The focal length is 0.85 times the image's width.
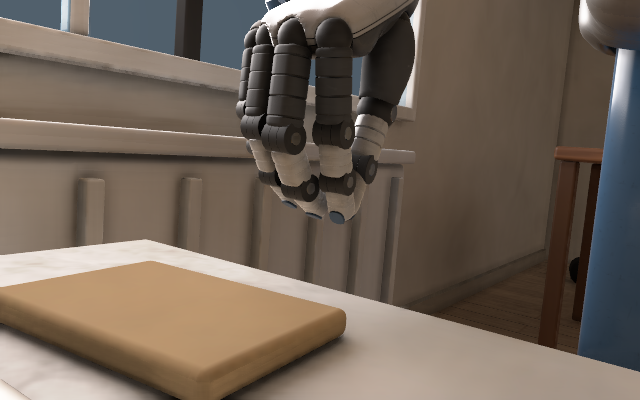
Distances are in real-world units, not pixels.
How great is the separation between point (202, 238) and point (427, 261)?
5.107ft

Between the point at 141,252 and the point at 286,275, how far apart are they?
744mm

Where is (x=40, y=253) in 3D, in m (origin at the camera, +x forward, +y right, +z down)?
(0.494, -0.254, 0.049)

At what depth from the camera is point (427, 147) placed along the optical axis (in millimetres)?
2271

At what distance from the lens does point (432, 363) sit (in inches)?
12.14

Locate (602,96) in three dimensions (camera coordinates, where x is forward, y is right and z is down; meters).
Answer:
(3.803, 1.973, -0.723)

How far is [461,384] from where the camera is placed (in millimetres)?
283

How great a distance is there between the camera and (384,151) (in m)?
1.51

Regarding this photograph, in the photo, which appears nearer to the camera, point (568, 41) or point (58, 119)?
point (58, 119)

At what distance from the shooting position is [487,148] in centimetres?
284.4

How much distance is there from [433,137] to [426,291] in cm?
68.9

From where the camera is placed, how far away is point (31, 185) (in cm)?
76.6

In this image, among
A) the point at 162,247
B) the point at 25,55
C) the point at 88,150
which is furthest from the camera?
the point at 25,55

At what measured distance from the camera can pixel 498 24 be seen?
2.75 metres

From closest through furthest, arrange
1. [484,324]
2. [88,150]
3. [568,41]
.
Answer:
[88,150], [484,324], [568,41]

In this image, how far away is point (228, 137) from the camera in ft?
3.40

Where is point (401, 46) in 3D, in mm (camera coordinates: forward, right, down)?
(407, 61, -115)

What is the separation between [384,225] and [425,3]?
908 mm

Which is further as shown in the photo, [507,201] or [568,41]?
[568,41]

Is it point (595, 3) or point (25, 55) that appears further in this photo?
point (25, 55)

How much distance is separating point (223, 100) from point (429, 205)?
1.28 meters

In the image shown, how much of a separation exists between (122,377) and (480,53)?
2622 millimetres

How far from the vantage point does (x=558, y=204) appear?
1979 mm
